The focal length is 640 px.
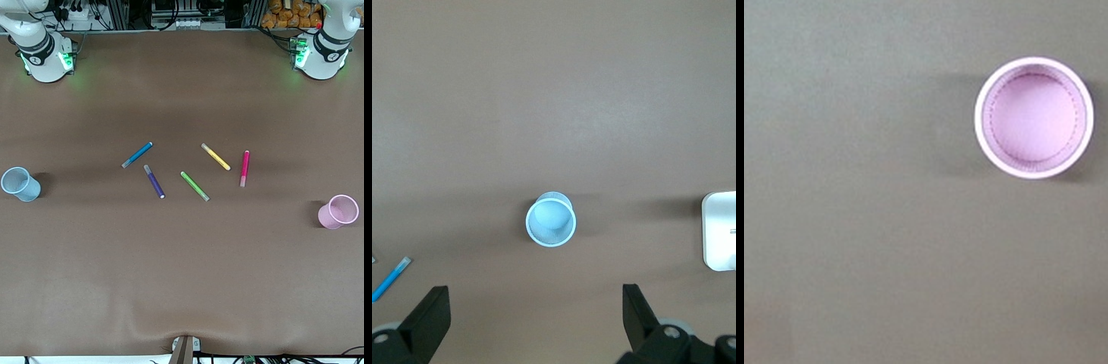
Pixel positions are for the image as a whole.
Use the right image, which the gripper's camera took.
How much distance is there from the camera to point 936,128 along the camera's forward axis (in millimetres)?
598

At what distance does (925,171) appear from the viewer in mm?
604

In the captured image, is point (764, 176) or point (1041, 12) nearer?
point (1041, 12)

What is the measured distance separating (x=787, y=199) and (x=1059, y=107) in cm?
26.9

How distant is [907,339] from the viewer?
624mm

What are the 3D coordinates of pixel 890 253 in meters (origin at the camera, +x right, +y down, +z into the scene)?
(-0.033, 0.069, 0.617)

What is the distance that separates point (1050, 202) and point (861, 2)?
24.4cm

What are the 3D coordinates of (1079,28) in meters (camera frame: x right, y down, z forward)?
(0.136, -0.134, 0.569)

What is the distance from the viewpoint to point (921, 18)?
59.1 cm

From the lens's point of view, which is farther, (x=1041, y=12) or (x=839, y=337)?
(x=839, y=337)

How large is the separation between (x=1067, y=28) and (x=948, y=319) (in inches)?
11.44

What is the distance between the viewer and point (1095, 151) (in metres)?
0.576

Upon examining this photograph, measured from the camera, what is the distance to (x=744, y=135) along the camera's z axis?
0.628 metres

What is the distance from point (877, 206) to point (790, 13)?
7.28 inches

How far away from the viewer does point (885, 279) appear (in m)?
0.621

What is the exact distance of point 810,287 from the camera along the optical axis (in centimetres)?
63.4
